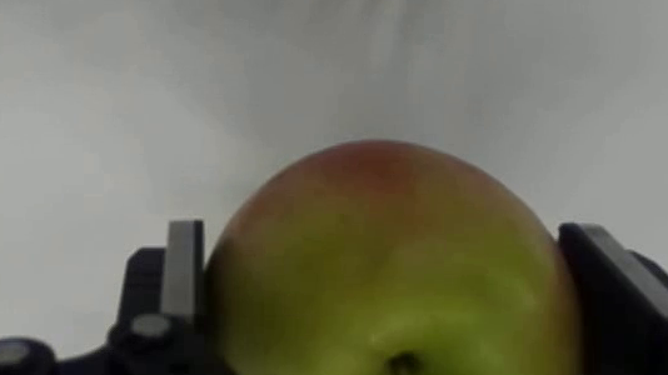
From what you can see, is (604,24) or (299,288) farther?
(604,24)

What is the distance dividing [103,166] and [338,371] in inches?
3.25

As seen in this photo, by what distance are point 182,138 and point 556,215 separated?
9.3 cm

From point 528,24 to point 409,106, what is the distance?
0.108 ft

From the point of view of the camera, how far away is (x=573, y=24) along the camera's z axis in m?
0.21

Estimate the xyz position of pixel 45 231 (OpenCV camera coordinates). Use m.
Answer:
(-0.067, 0.010, 0.191)

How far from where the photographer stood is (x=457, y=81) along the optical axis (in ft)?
0.67

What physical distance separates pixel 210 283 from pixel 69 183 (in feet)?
0.19

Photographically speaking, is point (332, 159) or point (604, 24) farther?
point (604, 24)

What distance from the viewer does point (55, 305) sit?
196 mm

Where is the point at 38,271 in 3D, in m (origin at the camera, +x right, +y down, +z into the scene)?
(-0.069, 0.020, 0.193)

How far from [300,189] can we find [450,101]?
0.07 meters

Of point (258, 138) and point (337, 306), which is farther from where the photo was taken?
point (258, 138)

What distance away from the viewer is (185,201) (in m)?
0.20

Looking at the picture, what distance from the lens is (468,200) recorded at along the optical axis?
15.1cm

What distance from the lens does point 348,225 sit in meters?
0.14

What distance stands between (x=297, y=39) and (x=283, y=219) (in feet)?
0.20

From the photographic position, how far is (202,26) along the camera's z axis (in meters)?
0.19

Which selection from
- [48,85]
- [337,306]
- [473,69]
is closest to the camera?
[337,306]

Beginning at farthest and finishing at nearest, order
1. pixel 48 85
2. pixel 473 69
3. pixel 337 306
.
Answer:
1. pixel 473 69
2. pixel 48 85
3. pixel 337 306

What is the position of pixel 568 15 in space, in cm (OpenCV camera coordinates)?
(5.3, -4.0, 20.6)

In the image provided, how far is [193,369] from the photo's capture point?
0.11 m

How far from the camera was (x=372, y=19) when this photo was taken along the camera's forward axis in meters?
0.20
